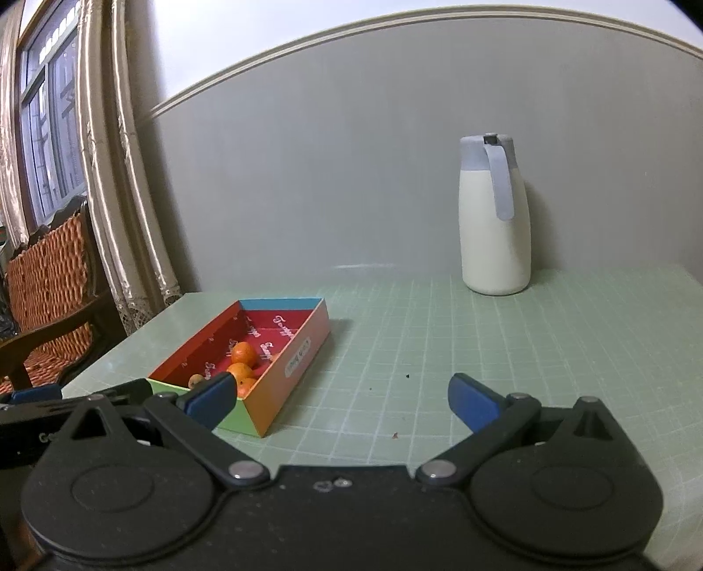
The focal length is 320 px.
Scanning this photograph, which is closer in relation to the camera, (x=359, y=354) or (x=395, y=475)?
(x=395, y=475)

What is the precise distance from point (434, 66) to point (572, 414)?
64.7 cm

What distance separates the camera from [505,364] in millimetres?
357

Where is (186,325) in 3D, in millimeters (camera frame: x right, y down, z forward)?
(-335, 56, 636)

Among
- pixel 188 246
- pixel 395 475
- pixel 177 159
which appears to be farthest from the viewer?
pixel 188 246

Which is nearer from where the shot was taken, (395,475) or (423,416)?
(395,475)

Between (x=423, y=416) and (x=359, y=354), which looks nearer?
(x=423, y=416)

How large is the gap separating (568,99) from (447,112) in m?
0.256

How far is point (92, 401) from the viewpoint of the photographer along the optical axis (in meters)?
0.073

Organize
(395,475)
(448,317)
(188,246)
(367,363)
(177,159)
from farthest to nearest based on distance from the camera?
(188,246), (177,159), (448,317), (367,363), (395,475)

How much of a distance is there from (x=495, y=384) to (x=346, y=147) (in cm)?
52.3

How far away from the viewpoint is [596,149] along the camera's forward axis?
44.8 centimetres

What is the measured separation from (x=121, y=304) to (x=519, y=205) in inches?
38.90

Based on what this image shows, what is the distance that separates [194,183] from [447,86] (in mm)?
651

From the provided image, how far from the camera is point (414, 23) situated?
1.513 ft

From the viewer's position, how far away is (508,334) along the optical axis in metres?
0.411

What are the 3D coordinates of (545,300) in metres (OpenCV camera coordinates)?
(0.331, 0.003, 0.466)

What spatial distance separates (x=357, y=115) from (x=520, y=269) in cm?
42.5

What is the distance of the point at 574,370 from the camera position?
0.310 meters

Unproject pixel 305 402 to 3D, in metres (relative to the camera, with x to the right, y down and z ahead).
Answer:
(-0.046, 0.122, 0.372)

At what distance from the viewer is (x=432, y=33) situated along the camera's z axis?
46.1 cm

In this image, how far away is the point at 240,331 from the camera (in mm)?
545

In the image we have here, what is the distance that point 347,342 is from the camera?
481 millimetres
